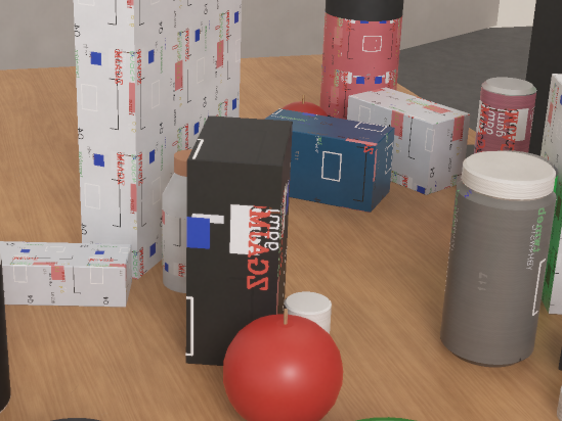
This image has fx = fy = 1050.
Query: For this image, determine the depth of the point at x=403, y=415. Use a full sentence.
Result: From where the picture was taken, the point at x=403, y=415 is about 715 millimeters away.
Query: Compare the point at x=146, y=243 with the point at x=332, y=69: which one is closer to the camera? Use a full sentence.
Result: For the point at x=146, y=243 versus the point at x=332, y=69, closer to the camera is the point at x=146, y=243.
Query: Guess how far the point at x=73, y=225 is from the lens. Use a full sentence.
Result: The photo places the point at x=73, y=225 at a depth of 989 millimeters.
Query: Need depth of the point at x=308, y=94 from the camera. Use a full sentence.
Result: Relative to the camera, the point at x=308, y=94 sits at a depth of 1423 millimeters.
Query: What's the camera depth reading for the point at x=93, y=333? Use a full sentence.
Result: In this image, the depth of the point at x=93, y=333 is roughly 803 millimeters.
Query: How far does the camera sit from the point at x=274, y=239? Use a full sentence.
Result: The estimated depth of the point at x=274, y=239 from the camera is 723 millimeters.
